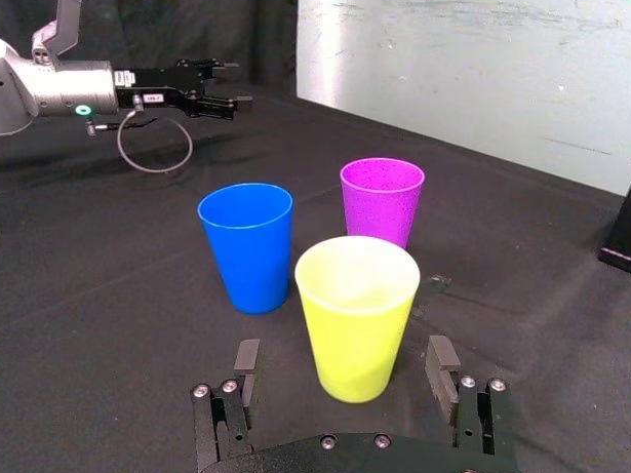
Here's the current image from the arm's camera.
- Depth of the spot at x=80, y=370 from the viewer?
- Roughly 10.2 in from the viewpoint.
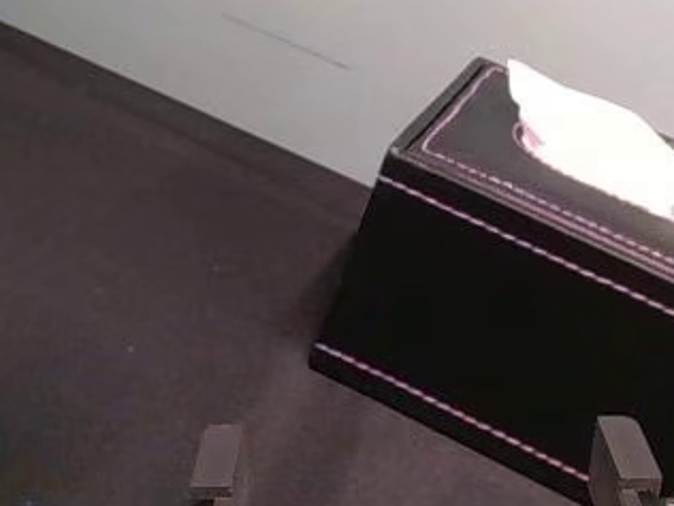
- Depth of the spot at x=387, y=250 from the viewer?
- Roughly 11.0 in from the viewpoint.
